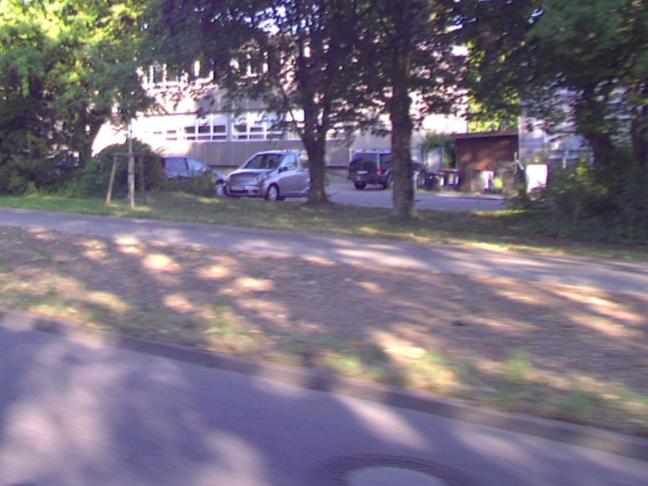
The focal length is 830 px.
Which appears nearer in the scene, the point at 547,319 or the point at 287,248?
the point at 547,319

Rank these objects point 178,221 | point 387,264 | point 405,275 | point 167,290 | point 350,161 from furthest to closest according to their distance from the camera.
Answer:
point 178,221 > point 350,161 > point 387,264 > point 405,275 > point 167,290

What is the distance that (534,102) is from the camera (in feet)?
63.1

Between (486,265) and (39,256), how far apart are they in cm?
792

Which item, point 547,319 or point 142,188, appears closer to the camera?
point 547,319

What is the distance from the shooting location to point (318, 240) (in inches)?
782

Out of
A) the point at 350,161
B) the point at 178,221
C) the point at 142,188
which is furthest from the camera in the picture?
the point at 178,221

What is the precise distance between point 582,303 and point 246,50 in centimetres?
963

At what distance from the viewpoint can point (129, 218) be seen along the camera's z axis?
20865mm

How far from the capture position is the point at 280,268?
13304 mm

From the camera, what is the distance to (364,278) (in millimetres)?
12480

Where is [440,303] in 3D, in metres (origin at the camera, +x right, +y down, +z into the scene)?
(1.32, 0.66, 10.29)

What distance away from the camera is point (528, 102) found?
19.2 metres

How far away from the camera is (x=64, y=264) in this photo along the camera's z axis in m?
13.0

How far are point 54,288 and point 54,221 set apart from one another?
560 inches

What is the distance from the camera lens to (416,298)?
34.5ft

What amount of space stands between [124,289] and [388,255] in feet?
24.2

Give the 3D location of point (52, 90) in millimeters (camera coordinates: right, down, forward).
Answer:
(-9433, -5083, 27510)

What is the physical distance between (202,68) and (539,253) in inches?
292

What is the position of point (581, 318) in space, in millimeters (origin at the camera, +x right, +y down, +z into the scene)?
(2685, 742, 9704)

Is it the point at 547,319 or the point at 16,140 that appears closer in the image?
the point at 547,319

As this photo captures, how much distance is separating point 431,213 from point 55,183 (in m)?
15.7

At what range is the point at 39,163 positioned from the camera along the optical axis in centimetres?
2867
